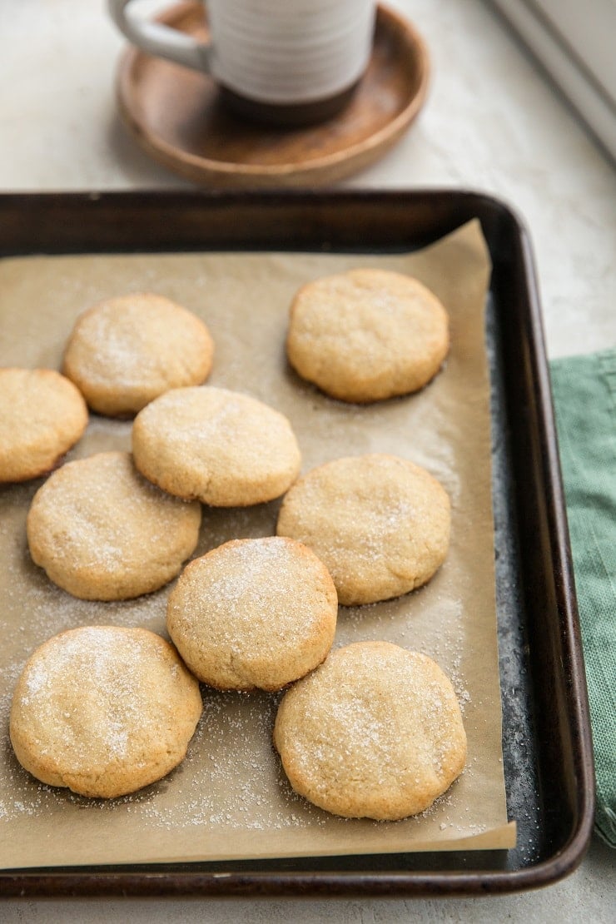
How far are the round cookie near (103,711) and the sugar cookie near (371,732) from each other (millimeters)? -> 103 mm.
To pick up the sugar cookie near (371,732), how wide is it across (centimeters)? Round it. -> 7 cm.
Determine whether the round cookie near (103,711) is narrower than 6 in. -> Yes.
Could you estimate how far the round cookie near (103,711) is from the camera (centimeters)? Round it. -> 52 cm.
